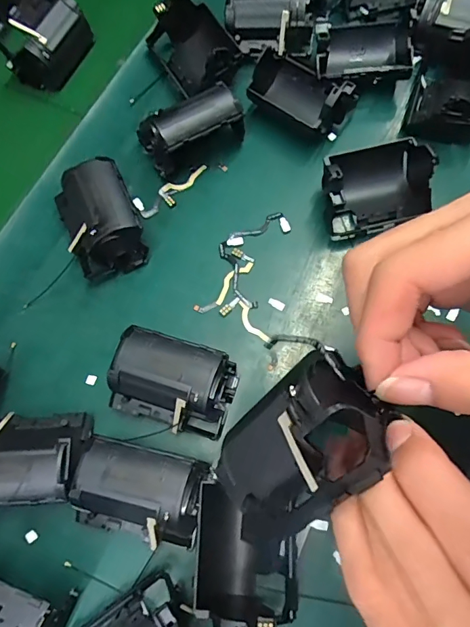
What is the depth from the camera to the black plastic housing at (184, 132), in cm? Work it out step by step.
Edges: (148, 153), (240, 103)
True span across the line of sight ≈ 7.6 cm
Span in pixels = √((240 − 148)² + (153 − 103)²) = 105 px
Focal length ≈ 430 px
Distance from the camera = focal length × true span / span in pixels = 430 × 7.6 / 105 = 31.1 cm
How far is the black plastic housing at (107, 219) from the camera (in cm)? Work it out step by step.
Edges: (83, 161), (117, 274)
True span across the line of sight ≈ 8.1 cm
Span in pixels = √((117 − 83)² + (274 − 161)²) = 118 px
Distance from the camera = focal length × true span / span in pixels = 430 × 8.1 / 118 = 29.5 cm
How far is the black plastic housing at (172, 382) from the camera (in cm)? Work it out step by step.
Edges: (111, 361), (232, 401)
True span across the line of sight ≈ 7.7 cm
Span in pixels = √((232 − 111)² + (401 − 361)²) = 127 px
Distance from the camera = focal length × true span / span in pixels = 430 × 7.7 / 127 = 26.1 cm
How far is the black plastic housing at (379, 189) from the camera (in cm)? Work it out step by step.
Edges: (321, 189), (438, 162)
True span across the line of sight ≈ 8.2 cm
Span in pixels = √((438 − 321)² + (189 − 162)²) = 120 px
Distance from the camera = focal length × true span / span in pixels = 430 × 8.2 / 120 = 29.4 cm
